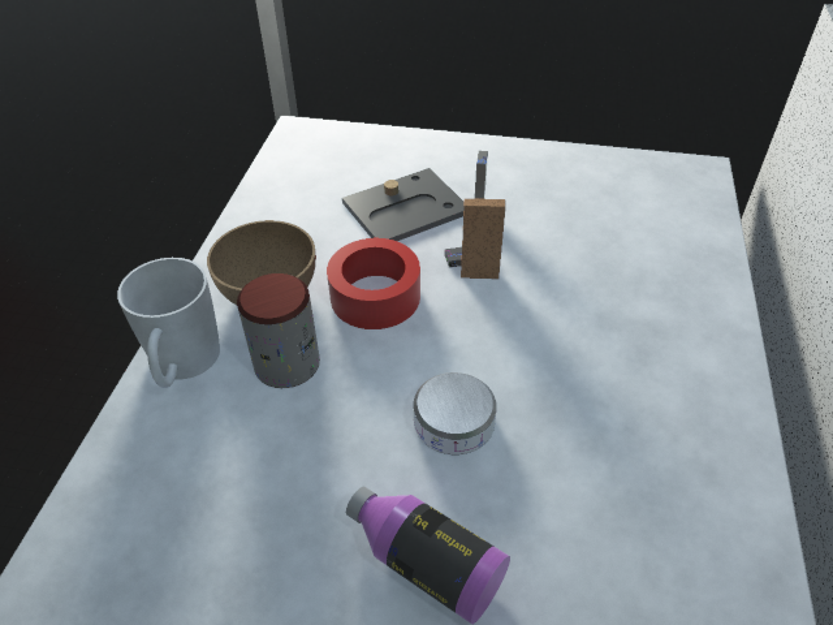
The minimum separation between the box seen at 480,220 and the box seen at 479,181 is 4 inches.
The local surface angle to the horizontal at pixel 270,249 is 63°.
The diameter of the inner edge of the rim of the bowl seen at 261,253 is 5 inches.
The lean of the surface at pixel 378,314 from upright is 0°.
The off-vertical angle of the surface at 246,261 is 32°.
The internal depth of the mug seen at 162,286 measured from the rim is 4 inches.
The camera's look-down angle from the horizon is 46°.
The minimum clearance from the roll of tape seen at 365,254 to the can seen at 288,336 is 2 inches.
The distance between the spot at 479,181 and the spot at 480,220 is 5 inches.
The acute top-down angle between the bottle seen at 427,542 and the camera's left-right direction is 35°.
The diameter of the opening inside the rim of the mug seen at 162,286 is 3 inches.
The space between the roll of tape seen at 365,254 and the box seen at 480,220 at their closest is 2 inches.
